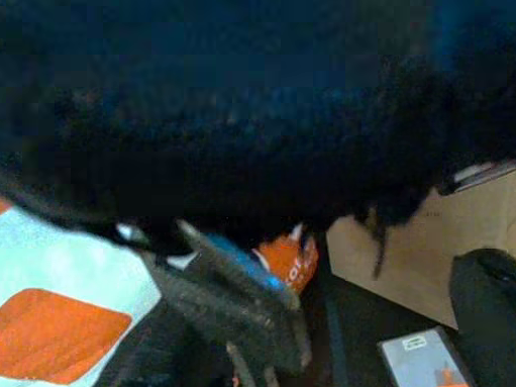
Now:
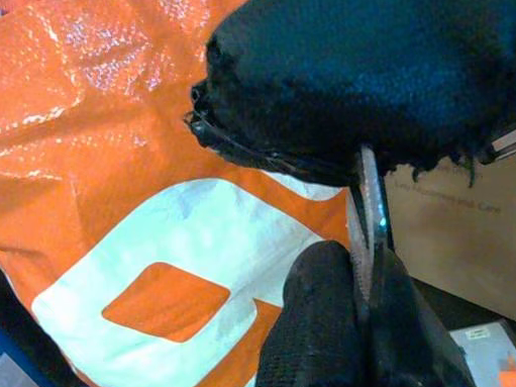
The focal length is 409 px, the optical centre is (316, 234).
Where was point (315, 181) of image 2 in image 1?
moved
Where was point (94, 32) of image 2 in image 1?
out of view
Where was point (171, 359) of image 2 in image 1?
out of view
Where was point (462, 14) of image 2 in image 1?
moved
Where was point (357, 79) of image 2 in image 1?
moved
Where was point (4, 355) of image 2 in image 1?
out of view
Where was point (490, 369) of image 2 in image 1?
[426, 383]
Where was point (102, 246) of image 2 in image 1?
out of view
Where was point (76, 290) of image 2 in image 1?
out of view
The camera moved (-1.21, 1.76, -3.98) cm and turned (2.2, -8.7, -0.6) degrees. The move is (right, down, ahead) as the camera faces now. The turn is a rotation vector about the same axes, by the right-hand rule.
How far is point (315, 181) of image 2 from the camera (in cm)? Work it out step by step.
Same point in image 1: it moved, so can't triangulate
Depth by eye ≈ 7.8 cm
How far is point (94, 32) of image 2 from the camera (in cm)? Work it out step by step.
Same point in image 1: out of view, so can't triangulate
Depth by eye ≈ 22.2 cm
